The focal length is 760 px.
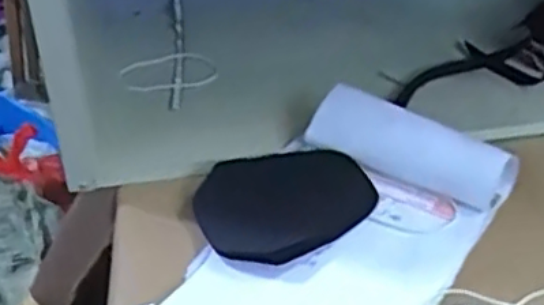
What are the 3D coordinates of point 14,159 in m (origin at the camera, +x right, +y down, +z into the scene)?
(-0.438, 0.013, 1.280)

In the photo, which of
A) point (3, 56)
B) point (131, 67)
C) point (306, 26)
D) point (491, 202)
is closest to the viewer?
point (491, 202)

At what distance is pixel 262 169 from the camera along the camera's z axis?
0.498m

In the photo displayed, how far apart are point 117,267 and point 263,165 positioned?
0.114 metres

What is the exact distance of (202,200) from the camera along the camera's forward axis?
49.0cm

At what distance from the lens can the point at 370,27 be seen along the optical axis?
2.535 feet

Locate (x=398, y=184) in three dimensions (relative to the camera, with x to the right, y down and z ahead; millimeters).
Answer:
(81, 21, 494)

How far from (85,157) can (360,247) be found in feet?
0.682

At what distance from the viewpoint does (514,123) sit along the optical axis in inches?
21.66

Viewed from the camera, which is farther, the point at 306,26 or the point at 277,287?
the point at 306,26

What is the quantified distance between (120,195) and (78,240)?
0.123 m

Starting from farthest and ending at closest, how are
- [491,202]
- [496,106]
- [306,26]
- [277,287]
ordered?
[306,26], [496,106], [491,202], [277,287]

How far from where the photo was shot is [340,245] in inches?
17.77

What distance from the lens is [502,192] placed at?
48.6 centimetres

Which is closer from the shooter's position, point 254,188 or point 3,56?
point 254,188

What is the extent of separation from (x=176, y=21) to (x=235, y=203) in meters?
0.277

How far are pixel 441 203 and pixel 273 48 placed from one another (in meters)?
0.342

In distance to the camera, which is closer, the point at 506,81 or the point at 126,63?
the point at 506,81

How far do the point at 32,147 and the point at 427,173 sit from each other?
3.882 ft

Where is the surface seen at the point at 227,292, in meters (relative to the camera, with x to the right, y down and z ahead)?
(-0.026, 0.079, 0.433)

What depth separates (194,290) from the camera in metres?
0.435

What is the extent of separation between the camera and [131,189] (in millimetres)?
534

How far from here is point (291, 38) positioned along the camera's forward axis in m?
0.770
